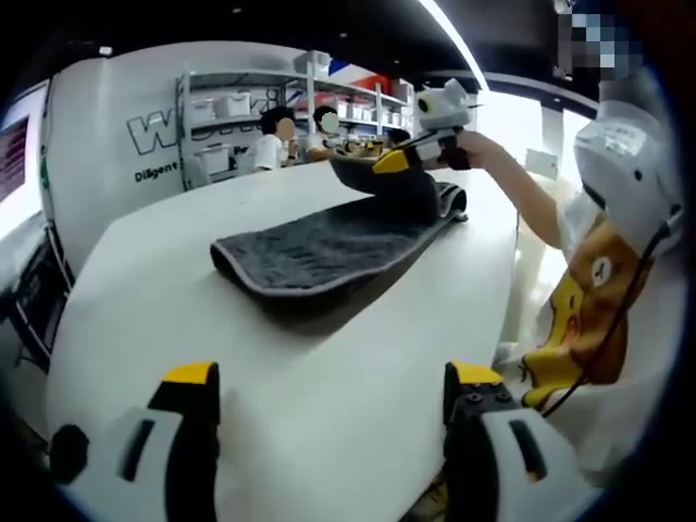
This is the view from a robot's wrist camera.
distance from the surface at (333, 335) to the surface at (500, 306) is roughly 0.5 feet
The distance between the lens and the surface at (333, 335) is 0.5 feet.
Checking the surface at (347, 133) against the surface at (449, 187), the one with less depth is the surface at (449, 187).
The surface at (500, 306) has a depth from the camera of 0.6 feet.
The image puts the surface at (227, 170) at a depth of 6.4 feet.
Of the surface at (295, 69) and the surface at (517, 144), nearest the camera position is the surface at (295, 69).
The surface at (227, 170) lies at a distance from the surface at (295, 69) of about 6.1 feet.
